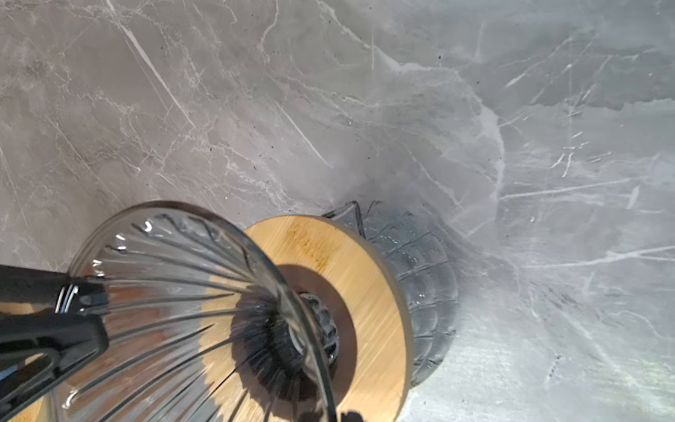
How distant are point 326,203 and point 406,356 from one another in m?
0.148

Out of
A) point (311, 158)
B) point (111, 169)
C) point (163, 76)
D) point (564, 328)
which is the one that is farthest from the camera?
point (111, 169)

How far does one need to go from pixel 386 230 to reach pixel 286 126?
10.4 centimetres

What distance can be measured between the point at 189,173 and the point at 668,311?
1.071ft

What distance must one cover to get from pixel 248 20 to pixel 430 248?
0.214 m

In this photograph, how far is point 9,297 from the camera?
13.0 centimetres

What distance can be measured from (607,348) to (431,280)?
0.097 meters

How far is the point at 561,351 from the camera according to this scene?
0.224m

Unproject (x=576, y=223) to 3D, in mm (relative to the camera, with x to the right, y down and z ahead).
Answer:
(131, 6, 222)

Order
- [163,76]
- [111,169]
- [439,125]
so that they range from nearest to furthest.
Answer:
1. [439,125]
2. [163,76]
3. [111,169]

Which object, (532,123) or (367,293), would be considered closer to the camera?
(367,293)

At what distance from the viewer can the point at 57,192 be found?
407mm

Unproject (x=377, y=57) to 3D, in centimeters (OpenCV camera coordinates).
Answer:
(2.6, -9.7, 27.1)

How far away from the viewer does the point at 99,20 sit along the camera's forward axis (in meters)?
0.387

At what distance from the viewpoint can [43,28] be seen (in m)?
0.423

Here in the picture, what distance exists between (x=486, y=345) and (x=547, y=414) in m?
0.045

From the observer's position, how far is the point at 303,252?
16.9cm

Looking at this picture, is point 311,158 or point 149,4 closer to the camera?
point 311,158

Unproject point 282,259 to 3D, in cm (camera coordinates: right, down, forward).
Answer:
(-2.3, 1.9, 17.3)

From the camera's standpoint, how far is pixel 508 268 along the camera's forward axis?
23.6 centimetres

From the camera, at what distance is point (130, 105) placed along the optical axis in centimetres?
36.7

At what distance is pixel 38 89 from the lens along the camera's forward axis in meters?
0.424

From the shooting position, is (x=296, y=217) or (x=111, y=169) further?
(x=111, y=169)
